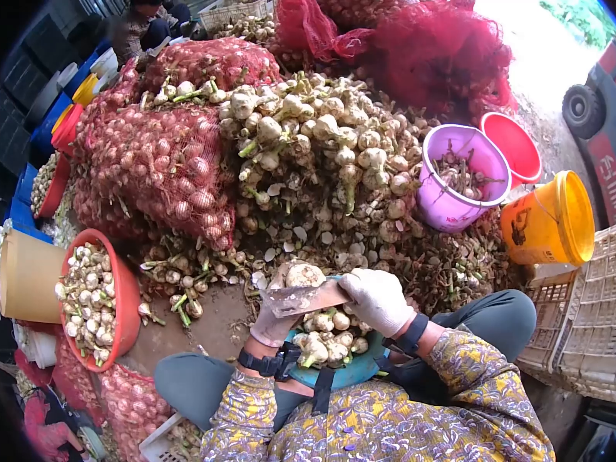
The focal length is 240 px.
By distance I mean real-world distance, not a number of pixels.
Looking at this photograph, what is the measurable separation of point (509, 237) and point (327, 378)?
0.71 m

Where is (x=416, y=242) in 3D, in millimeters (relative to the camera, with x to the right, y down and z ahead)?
(331, 34, 667)

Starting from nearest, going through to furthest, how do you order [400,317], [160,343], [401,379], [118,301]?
[400,317] → [401,379] → [118,301] → [160,343]

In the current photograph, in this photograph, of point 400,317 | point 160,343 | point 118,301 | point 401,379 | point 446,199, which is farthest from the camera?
point 160,343

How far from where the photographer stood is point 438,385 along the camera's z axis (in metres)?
0.32

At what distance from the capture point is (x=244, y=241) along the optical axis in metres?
0.76

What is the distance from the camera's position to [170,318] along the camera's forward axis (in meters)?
0.72

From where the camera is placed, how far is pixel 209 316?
2.333 feet

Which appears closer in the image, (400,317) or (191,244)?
(400,317)

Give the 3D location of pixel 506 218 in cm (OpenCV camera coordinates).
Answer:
(68.3, -4.5, 60.3)

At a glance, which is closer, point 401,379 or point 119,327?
point 401,379

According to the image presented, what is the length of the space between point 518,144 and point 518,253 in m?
0.43

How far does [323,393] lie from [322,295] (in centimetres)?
18.8

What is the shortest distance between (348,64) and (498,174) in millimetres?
753

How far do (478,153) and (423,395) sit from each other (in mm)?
658

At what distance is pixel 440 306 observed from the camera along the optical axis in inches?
23.98

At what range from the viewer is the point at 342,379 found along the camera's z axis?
552 millimetres

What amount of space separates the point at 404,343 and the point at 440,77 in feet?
3.50

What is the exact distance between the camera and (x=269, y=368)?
1.036 feet

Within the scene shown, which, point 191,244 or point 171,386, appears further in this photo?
point 191,244

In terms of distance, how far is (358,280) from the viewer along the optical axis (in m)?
0.33

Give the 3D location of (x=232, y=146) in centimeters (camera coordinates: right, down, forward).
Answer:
(-19.4, -21.5, 55.3)

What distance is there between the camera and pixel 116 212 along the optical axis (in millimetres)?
667
